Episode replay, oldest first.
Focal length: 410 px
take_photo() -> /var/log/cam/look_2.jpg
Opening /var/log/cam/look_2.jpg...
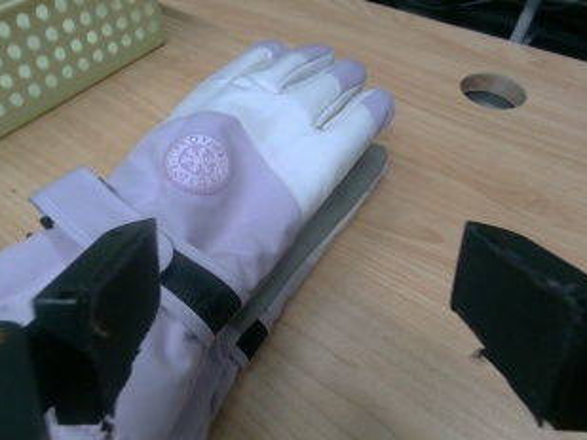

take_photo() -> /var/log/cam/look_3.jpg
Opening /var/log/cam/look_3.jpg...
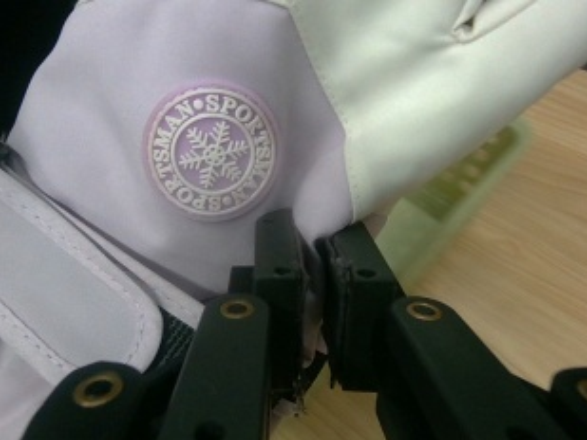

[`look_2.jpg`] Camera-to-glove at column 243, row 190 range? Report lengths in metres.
0.182 m

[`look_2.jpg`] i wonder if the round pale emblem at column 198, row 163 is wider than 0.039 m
no

